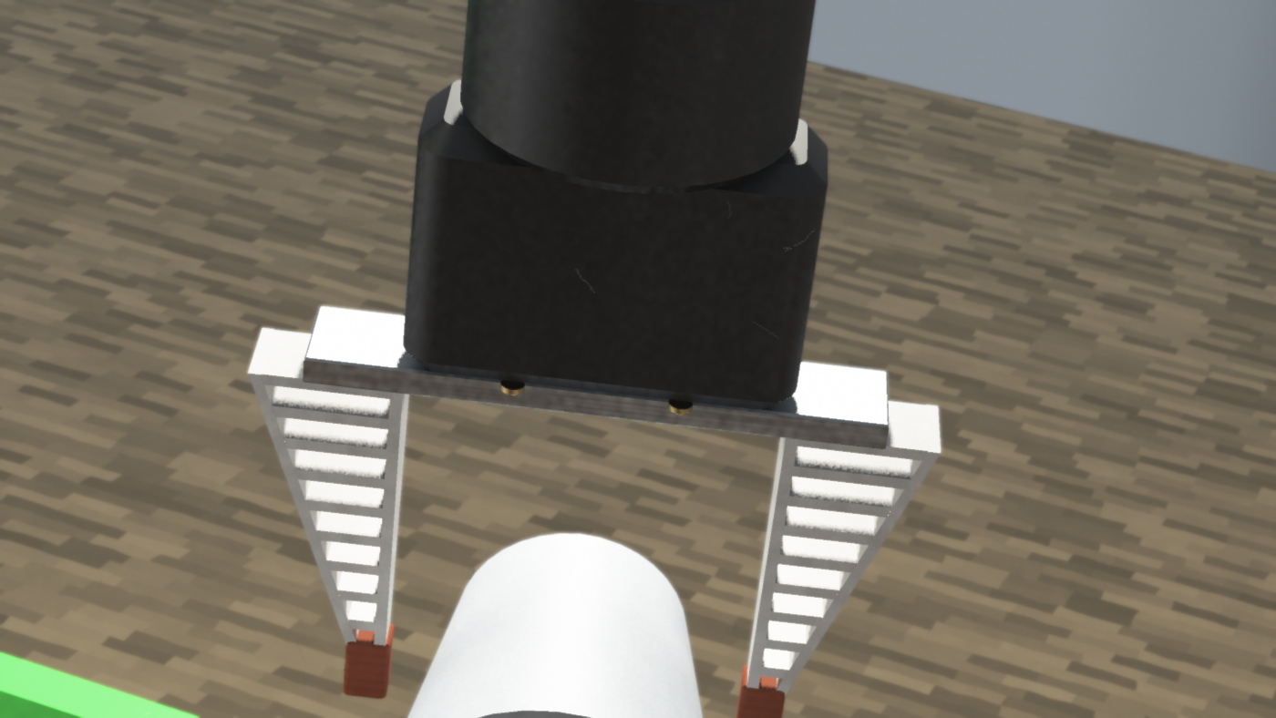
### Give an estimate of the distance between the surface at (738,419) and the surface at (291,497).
2.91 m

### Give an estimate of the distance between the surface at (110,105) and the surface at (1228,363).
1.67 m

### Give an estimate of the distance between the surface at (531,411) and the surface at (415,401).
0.14 m

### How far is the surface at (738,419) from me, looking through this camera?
0.62 m

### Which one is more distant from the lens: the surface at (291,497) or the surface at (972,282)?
the surface at (972,282)

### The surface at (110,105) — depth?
4.56 m

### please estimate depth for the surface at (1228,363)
4.18 m

